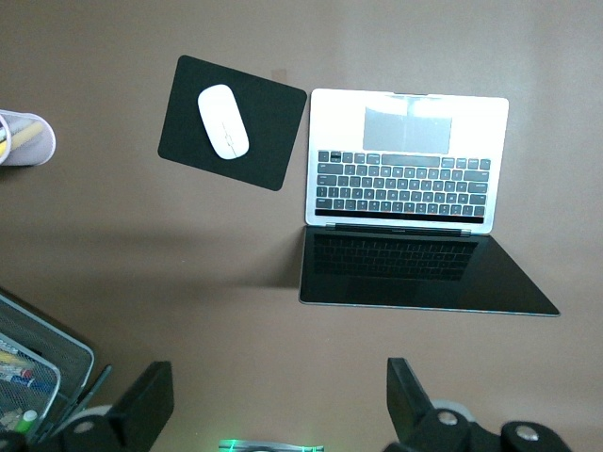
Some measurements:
1. Where along the depth axis is the spot at pixel (205,438), counting from the camera? Answer in a sentence.
The depth is 67.1 cm.
2. Let me know the depth of the spot at pixel (69,25). Tell me briefly.
55.7 cm, roughly.
3. Can you tell how far the spot at pixel (412,73) is from the camera? Answer in a sentence.
It's roughly 55.8 cm from the lens.
4. Quick one: depth of the spot at pixel (353,244)? Answer in a sentence.
Its depth is about 54.4 cm.
5. Note to self: check how much farther the spot at pixel (505,20) is from the camera than the spot at pixel (445,278). Answer in a sentence.
The gap is 8.0 cm.
6. Quick one: depth of the spot at pixel (344,226)? Tell me briefly.
59.5 cm.
